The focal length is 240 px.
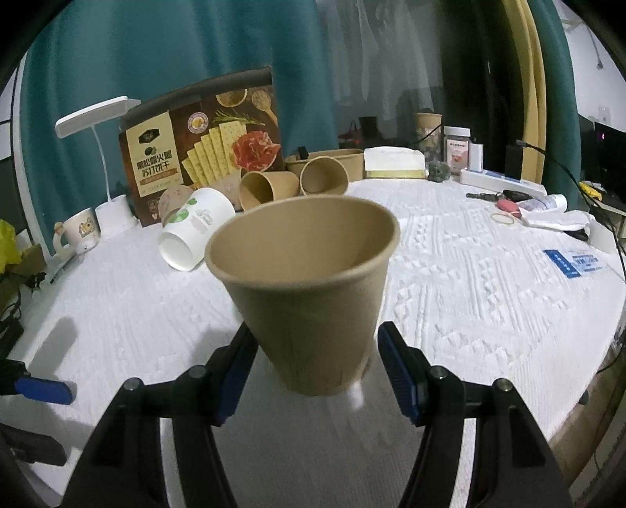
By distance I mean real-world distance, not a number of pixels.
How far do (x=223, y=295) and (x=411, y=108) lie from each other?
4.139 ft

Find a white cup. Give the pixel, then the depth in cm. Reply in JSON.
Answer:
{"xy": [194, 235], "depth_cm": 22.1}

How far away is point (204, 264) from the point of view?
9.63 inches

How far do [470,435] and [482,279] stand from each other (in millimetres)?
134

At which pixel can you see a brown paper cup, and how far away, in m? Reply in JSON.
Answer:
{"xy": [309, 297], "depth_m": 0.065}

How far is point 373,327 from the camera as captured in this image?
0.096 m

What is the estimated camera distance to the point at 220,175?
1.330ft

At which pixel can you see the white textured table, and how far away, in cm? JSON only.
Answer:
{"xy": [489, 305], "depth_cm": 14.3}

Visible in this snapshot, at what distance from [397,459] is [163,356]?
16.1cm

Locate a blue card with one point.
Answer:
(575, 262)

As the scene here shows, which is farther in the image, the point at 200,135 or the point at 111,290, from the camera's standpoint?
the point at 200,135

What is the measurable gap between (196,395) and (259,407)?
0.192 feet

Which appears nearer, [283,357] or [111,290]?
[283,357]

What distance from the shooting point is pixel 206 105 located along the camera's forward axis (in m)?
0.331

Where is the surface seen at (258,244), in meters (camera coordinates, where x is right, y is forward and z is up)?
(-0.028, 0.114, 0.008)

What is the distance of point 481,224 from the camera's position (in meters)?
0.250

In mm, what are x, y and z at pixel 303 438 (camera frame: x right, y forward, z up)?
(-6, 93, -85)

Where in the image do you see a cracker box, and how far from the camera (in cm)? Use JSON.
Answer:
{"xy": [204, 152], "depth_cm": 37.6}

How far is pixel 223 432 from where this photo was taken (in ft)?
0.310

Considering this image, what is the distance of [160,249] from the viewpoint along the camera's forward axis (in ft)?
0.752

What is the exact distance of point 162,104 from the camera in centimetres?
30.7

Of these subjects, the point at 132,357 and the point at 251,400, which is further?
the point at 132,357
